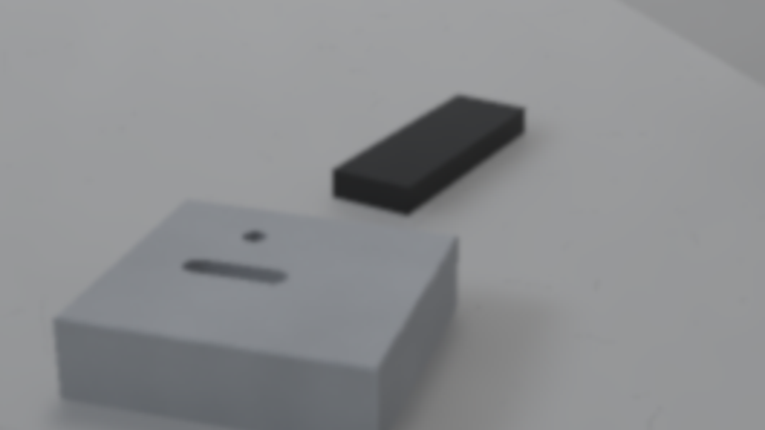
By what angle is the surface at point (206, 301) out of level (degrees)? ~0 degrees.
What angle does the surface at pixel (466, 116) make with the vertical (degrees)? ~90 degrees.
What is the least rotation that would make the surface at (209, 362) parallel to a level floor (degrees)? ~90 degrees.
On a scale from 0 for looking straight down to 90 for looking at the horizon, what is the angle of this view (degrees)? ~66 degrees.
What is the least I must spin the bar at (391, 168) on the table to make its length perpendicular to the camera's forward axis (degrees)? ~59 degrees.
